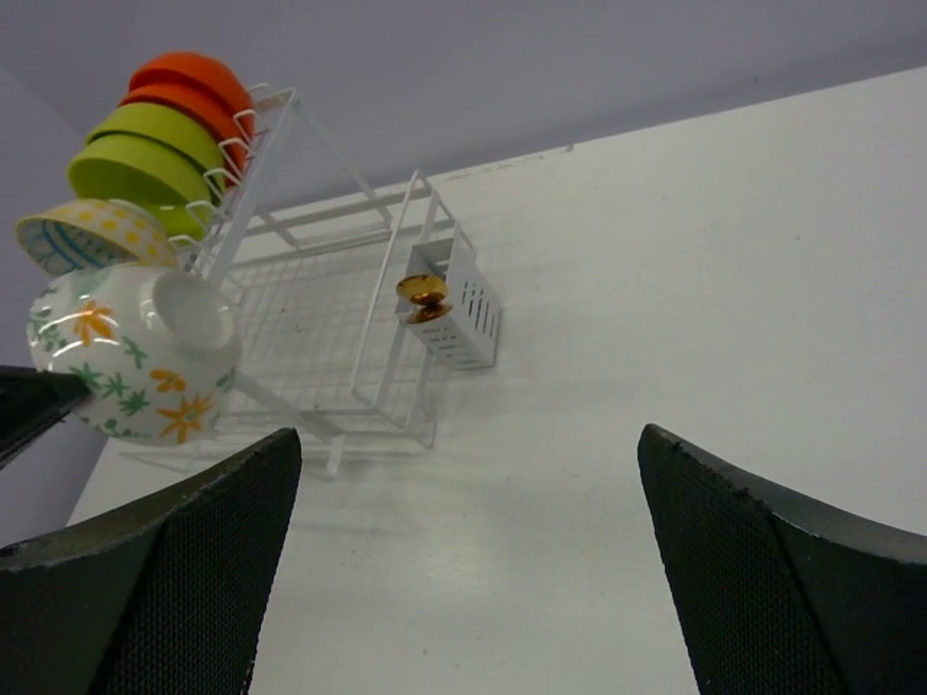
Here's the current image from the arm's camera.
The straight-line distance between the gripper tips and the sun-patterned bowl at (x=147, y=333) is 23 cm.
